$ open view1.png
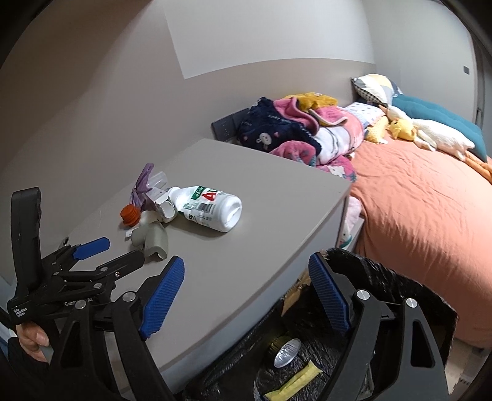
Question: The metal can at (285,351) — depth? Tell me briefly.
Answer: 12.2 inches or so.

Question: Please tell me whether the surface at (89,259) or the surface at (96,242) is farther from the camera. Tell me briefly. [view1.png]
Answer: The surface at (89,259) is the more distant one.

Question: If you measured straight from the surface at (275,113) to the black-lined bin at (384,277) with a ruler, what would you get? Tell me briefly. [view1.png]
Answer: Estimated: 21.6 inches.

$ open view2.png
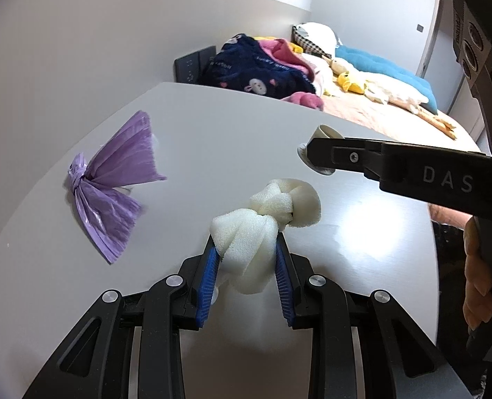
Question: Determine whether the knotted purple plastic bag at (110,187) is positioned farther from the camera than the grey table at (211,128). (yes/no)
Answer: No.

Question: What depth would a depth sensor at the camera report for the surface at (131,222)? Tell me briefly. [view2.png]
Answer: It's roughly 6.1 inches from the lens.

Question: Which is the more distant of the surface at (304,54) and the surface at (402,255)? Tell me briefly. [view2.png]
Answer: I'd go with the surface at (304,54).

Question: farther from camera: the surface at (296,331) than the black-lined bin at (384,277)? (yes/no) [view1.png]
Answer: Yes.

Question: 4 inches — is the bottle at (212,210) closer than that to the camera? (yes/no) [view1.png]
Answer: No.

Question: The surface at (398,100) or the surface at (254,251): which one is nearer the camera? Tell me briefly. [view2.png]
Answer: The surface at (254,251).

